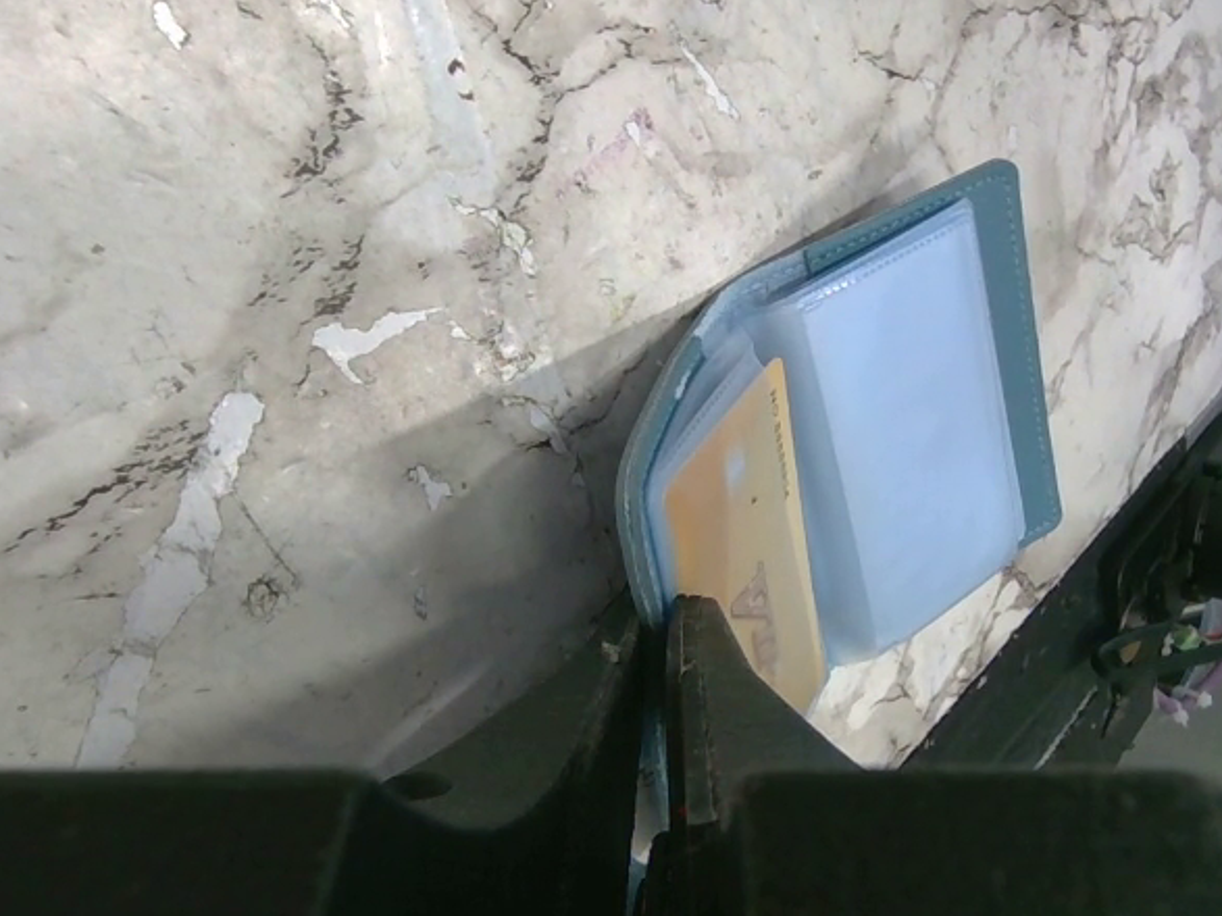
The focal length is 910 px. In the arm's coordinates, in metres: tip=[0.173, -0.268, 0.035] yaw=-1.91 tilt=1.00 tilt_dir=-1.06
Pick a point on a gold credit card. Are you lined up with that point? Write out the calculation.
Gold credit card: at (735, 513)
Going straight down, the gripper lands at: (559, 584)
Offset right in the picture ≈ 0.023 m
Offset up in the picture ≈ 0.013 m
Picture right, in the arm's axes = (cos(yaw), sin(yaw)) = (cos(-1.91), sin(-1.91)) = (-0.333, -0.943)
Picture up, in the arm's axes = (-sin(yaw), cos(yaw)) = (0.943, -0.333)
Move = offset right * picture right + offset up * picture up = 0.023 * (-0.333, -0.943) + 0.013 * (0.943, -0.333) = (0.005, -0.026) m
Target = tip + move = (0.173, -0.268) + (0.005, -0.026) = (0.178, -0.294) m
Distance to move = sqrt(0.005^2 + (-0.026)^2) = 0.026 m
Lined up (within 0.02 m)? 0.026 >= 0.02, so no
